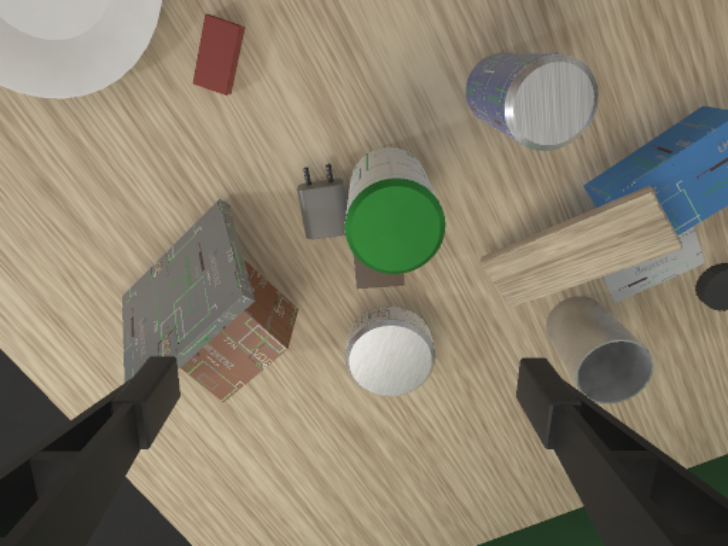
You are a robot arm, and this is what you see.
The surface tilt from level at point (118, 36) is 22°.
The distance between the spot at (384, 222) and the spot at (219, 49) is 192 mm.
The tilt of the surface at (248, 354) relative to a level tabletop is 0°.
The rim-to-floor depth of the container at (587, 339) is 82 mm.
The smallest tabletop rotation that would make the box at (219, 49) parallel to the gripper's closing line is 73°.
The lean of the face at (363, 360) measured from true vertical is 90°.
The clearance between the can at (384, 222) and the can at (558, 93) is 57 mm.
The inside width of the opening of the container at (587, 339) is 59 mm.
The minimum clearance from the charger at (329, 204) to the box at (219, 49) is 81 mm.
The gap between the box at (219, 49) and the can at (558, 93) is 177 mm.
